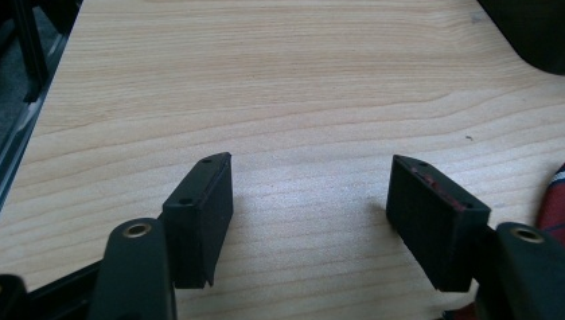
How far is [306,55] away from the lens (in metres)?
0.150

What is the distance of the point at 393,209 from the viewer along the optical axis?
9.4 cm

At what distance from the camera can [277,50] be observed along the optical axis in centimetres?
15.1

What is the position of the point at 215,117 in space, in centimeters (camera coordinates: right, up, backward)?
(-2.9, 1.9, -12.9)

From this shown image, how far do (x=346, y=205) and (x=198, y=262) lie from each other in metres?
0.061

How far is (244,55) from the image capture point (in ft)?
0.489

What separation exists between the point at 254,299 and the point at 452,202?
0.212 ft

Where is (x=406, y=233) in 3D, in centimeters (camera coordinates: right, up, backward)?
(3.5, -2.1, -8.3)

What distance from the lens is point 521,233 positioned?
0.202ft

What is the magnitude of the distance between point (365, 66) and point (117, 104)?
11.9 cm

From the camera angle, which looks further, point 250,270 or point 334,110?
point 334,110

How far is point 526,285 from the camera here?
4.9 cm

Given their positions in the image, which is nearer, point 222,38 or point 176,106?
point 176,106

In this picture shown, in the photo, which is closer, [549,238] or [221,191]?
[549,238]

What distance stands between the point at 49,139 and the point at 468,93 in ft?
0.618

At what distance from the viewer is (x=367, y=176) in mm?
115

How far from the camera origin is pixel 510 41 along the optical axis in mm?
154
